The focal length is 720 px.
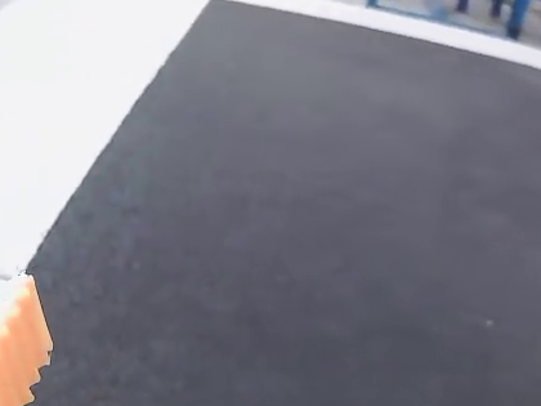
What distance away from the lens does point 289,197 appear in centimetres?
53.3

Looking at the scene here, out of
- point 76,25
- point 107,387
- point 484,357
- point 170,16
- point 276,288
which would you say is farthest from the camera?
point 170,16

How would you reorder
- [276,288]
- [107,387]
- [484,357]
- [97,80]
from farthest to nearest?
[97,80], [276,288], [484,357], [107,387]

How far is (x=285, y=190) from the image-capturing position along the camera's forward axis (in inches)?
21.32

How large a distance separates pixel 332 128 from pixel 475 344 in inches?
11.34

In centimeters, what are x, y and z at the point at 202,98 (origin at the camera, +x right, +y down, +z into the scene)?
(-6.4, -9.7, 66.0)

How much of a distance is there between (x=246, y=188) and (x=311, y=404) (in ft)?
0.698

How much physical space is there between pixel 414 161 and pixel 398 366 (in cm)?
26.7

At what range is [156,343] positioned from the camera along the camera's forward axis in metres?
0.378

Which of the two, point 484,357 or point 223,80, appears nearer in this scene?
point 484,357

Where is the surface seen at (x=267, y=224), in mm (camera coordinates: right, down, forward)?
(-2, 15, 496)

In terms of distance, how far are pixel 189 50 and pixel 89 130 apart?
23.0cm

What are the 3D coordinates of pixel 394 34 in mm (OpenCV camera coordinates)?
(170, -233, 952)

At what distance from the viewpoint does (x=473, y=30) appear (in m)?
3.339

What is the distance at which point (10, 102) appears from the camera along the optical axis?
0.594m

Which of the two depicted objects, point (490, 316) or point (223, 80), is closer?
point (490, 316)

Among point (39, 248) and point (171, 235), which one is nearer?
point (39, 248)

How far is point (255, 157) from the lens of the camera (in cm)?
57.7

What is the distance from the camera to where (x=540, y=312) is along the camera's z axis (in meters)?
0.454

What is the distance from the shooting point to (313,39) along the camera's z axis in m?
0.868

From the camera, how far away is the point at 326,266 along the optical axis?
46.6cm

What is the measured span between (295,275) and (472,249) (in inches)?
5.77

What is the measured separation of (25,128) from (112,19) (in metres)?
0.309
